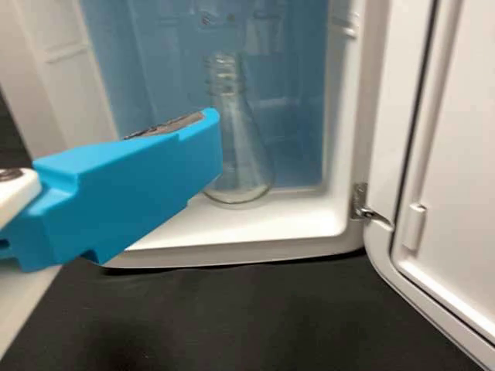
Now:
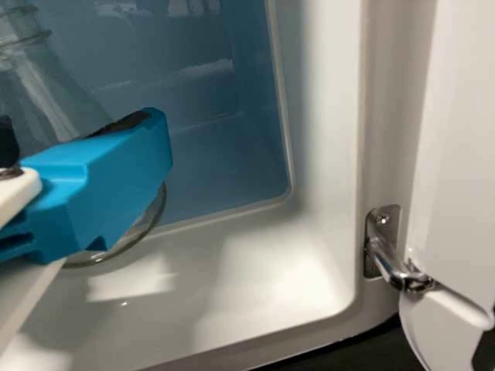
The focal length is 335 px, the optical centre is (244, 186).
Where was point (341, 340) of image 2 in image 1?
[336, 253]
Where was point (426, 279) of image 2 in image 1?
[373, 212]
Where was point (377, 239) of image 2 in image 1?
[357, 198]
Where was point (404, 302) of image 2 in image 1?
[366, 228]
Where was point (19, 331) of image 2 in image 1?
[184, 221]
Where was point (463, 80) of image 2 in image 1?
[384, 138]
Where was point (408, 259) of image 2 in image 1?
[368, 205]
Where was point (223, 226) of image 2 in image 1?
[284, 194]
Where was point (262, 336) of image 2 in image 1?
[300, 238]
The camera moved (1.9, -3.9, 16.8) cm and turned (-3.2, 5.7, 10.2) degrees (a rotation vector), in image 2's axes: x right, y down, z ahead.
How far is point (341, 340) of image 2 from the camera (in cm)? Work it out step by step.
In image 1: (336, 253)
Lens distortion: small
Corrected for the turn = (336, 253) rotated by (3.2, -5.7, -10.2) degrees = (309, 219)
Disparity in y = 219 - 340 = -121 px
Pixels from centre = 219 - 186 = 33 px
Depth = (focal length * move down - pixels from centre * move ahead) / disparity = (335 * (-3.9) - 33 * 16.8) / (-121) = (-1306.5 - 554.4) / (-121) = -1860.9 / (-121) = 15.4 cm
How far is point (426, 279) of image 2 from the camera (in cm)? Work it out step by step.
In image 1: (373, 212)
Lens distortion: small
Corrected for the turn = (373, 212) rotated by (3.2, -5.7, -10.2) degrees = (337, 173)
Disparity in y = 173 - 279 = -106 px
Pixels from centre = 173 - 186 = -13 px
Depth = (focal length * move down - pixels from centre * move ahead) / disparity = (335 * (-3.9) - (-13) * 16.8) / (-106) = (-1306.5 - (-218.4)) / (-106) = -1088.1 / (-106) = 10.3 cm
